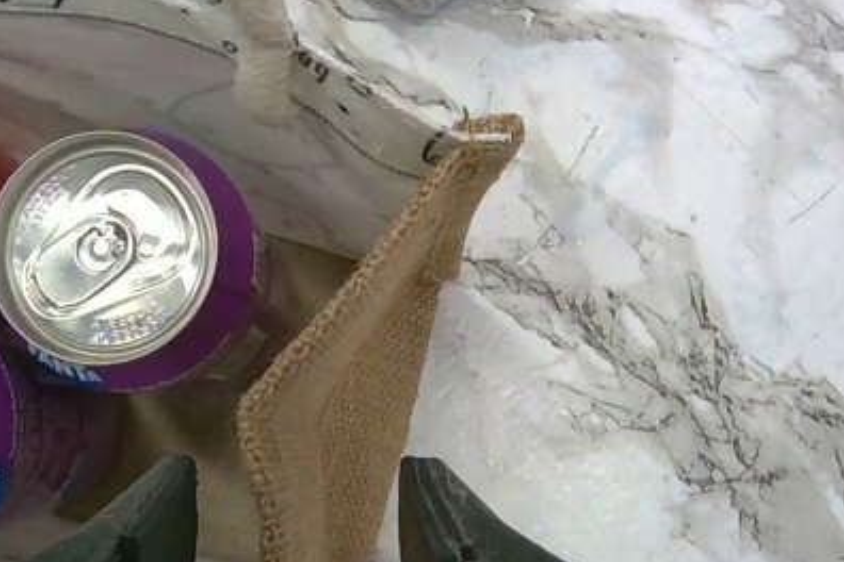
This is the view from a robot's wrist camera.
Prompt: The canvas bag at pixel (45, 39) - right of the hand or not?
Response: No.

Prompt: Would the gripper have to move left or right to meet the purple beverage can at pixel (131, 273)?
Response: left

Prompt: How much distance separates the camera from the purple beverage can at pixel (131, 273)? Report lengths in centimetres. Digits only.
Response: 19.1

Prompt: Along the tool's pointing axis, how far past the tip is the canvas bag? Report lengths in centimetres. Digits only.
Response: 10.1

